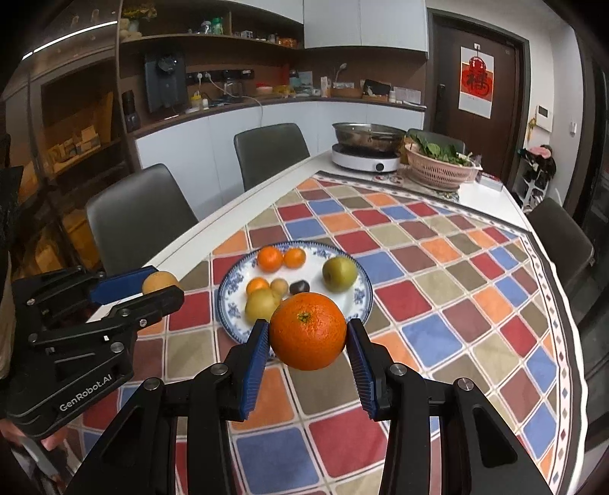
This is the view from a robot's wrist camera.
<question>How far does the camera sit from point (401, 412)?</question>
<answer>0.06 meters</answer>
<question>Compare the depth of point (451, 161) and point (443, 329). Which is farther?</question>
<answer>point (451, 161)</answer>
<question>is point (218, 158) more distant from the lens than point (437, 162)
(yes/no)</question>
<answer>yes</answer>
